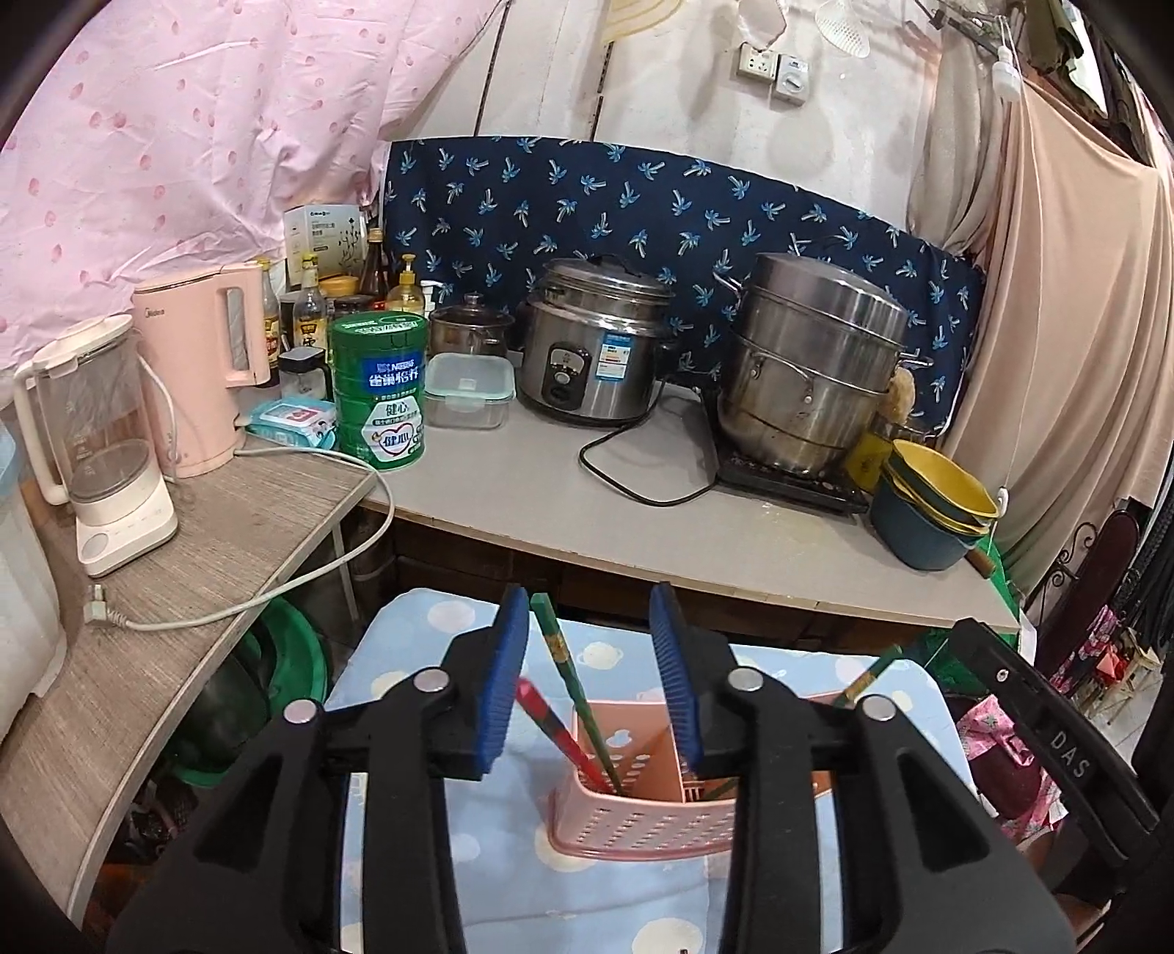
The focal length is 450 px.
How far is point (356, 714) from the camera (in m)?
0.066
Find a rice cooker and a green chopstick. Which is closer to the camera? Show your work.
Rice cooker: pixel (595, 360), depth ≈ 69.1 cm
Green chopstick: pixel (566, 676), depth ≈ 20.3 cm
Compare the depths: 20.3 < 69.1
Answer: green chopstick
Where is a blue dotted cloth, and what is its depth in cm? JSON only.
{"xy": [412, 646], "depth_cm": 38.9}
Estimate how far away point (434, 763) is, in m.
0.061
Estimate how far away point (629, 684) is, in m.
0.396
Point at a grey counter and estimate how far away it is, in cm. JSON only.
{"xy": [661, 529], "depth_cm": 56.0}
